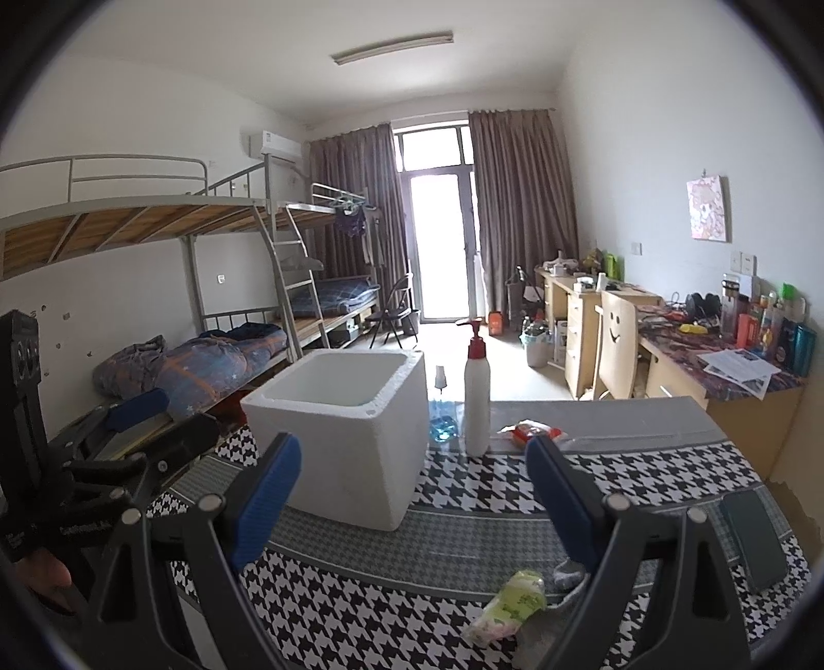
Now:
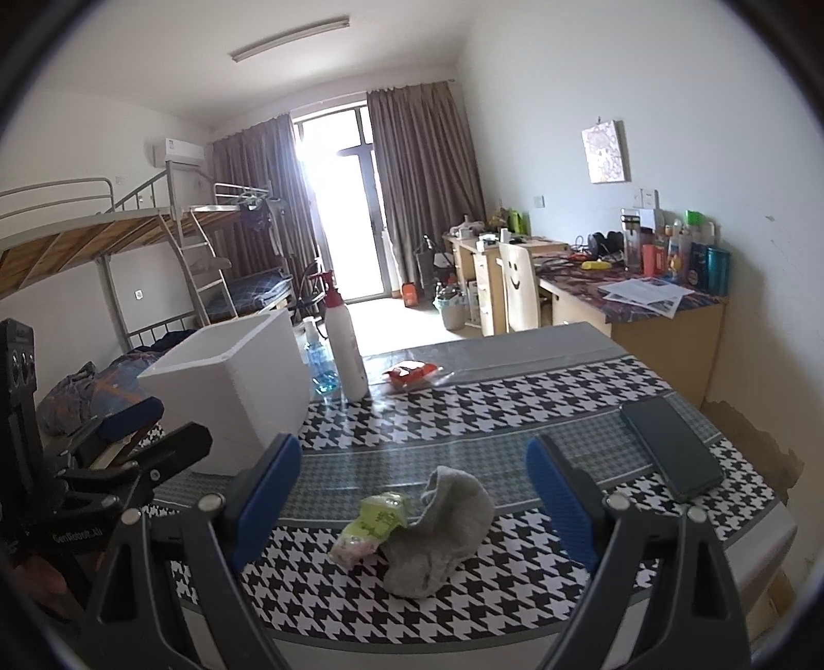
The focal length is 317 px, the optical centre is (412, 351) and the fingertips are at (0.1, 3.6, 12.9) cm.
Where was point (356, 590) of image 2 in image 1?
[480, 663]
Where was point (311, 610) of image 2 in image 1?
out of view
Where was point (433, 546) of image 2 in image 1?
[562, 626]
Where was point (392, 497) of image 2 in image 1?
[537, 581]
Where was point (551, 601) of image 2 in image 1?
out of view
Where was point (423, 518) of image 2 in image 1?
[563, 603]
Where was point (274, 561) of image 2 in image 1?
[389, 627]
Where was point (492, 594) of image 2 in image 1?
out of view
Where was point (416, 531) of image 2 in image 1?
[551, 613]
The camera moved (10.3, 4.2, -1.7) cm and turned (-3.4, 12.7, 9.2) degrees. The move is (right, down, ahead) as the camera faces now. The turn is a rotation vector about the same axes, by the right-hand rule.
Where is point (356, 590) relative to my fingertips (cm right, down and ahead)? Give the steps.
Same point in image 1: (480, 663)
Lens distortion: too large to triangulate
Depth by eye: about 20.1 cm
Right of the camera: about -4.6 cm
Down from the camera: about 19.5 cm
Offset = (right, down, depth) - fingertips = (-4.6, 19.5, 20.1) - (0.1, 3.6, 12.9) = (-4.7, 15.9, 7.2) cm
Would the fingertips close on that exact spot? no
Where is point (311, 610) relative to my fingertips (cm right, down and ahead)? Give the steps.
Same point in image 1: out of view, so can't triangulate
Depth by eye: about 18.1 cm
Right of the camera: about -8.2 cm
Down from the camera: about 21.0 cm
Offset = (right, down, depth) - fingertips = (-8.2, 21.0, 18.1) - (0.1, 3.6, 12.9) = (-8.3, 17.4, 5.2) cm
Would the fingertips close on that exact spot? no
